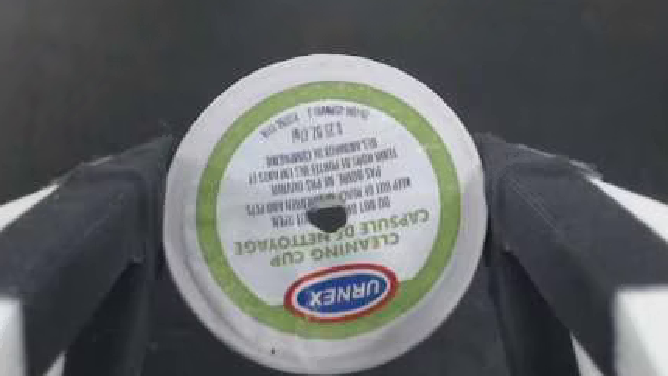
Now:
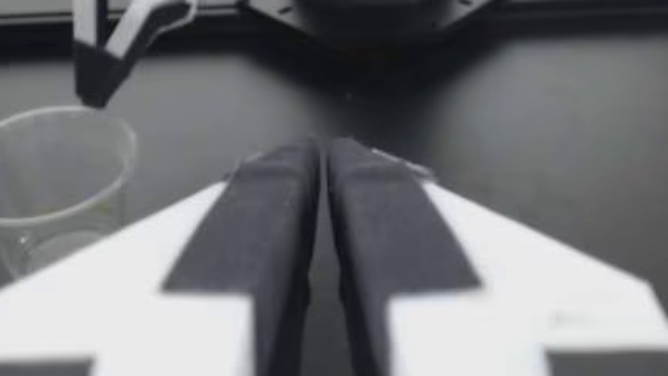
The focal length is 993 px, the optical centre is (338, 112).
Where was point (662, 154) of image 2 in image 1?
out of view
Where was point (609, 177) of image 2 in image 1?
out of view
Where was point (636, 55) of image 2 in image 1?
out of view
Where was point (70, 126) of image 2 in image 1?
out of view
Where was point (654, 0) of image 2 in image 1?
out of view
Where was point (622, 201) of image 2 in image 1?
out of view
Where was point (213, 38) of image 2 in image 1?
out of view
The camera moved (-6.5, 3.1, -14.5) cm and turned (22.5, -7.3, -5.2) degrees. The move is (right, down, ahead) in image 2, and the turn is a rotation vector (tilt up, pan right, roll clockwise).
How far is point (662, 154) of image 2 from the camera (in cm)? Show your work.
Match in image 1: out of view, so can't triangulate
Estimated depth ≈ 56.4 cm
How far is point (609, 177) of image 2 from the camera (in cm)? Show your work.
Match in image 1: out of view, so can't triangulate
Estimated depth ≈ 55.1 cm
